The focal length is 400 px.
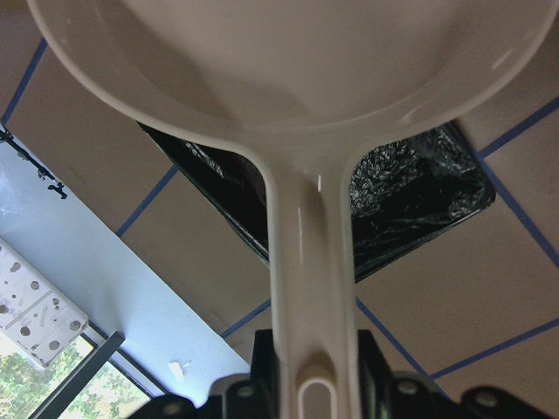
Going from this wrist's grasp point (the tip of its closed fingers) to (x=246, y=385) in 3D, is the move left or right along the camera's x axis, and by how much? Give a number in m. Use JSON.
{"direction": "left", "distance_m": 0.022}

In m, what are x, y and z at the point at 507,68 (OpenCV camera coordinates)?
(0.089, -0.056, 0.160)

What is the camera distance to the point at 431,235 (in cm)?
44.1

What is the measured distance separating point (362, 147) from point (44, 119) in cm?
59.1

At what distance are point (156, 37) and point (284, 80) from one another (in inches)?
2.73

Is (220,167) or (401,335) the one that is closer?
(220,167)

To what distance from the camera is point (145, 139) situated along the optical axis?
561 millimetres

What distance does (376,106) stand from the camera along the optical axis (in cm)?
21.1

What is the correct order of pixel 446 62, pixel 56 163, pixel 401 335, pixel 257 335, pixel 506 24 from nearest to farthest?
pixel 257 335
pixel 506 24
pixel 446 62
pixel 401 335
pixel 56 163

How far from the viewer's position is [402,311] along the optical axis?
566 mm

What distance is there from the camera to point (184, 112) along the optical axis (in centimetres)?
20.3

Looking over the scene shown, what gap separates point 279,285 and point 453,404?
0.215 feet

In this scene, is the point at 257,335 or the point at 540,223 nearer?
the point at 257,335

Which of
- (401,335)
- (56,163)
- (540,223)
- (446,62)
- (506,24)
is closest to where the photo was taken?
(506,24)

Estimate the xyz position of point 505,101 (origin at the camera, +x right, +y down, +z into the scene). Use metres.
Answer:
(0.234, -0.115, 0.424)

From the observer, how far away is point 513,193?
18.18 inches

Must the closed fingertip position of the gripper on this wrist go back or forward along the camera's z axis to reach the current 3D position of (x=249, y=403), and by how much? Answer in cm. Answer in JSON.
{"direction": "back", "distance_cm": 5.4}

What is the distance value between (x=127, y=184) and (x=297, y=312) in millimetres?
522

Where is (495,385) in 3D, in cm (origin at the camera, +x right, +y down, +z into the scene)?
(30.4, 24.8, 57.5)

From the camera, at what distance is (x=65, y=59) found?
160 millimetres

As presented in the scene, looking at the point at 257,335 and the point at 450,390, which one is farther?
the point at 450,390

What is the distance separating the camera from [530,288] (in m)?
0.50

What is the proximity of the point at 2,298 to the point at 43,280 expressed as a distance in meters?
0.18

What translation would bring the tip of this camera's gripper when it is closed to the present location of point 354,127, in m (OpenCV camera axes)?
(0.022, -0.097, 0.032)

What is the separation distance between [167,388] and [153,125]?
7.084 ft

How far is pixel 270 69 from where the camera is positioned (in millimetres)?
217

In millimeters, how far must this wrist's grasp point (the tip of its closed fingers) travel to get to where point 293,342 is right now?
23
